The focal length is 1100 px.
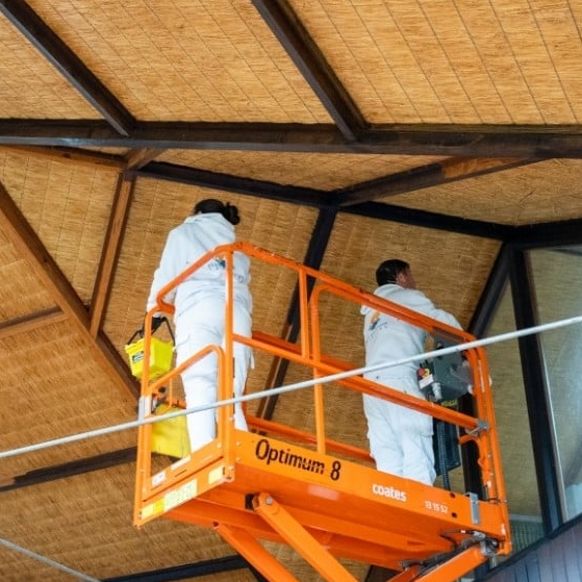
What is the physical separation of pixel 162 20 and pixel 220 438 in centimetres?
222

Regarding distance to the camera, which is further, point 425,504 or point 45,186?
point 45,186

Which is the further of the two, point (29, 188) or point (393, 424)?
point (29, 188)

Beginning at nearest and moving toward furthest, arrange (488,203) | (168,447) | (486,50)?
(486,50) < (168,447) < (488,203)

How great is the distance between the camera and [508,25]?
5110 millimetres

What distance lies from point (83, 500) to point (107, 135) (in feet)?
14.0

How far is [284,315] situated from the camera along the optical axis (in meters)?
8.56

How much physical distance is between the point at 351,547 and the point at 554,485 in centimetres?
172

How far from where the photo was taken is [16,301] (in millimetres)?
8702

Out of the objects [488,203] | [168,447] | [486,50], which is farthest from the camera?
[488,203]

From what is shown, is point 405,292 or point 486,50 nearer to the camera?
point 486,50

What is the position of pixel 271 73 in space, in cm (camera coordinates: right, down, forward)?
(-11, -119, 603)

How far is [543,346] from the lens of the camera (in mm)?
7798

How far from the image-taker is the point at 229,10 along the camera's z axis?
18.4 feet

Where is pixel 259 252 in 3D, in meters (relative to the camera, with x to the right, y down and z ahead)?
(-0.18, -0.22, 6.36)

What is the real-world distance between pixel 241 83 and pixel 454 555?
10.0ft

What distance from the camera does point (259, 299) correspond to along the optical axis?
848 centimetres

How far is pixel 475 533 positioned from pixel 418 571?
21.4 inches

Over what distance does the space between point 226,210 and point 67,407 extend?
313 cm

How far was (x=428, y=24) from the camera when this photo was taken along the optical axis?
5.26 m

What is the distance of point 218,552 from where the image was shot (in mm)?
10029

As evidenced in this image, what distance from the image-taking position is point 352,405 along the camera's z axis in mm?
8836

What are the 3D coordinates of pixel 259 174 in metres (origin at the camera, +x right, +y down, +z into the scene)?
(-0.22, -0.82, 7.74)
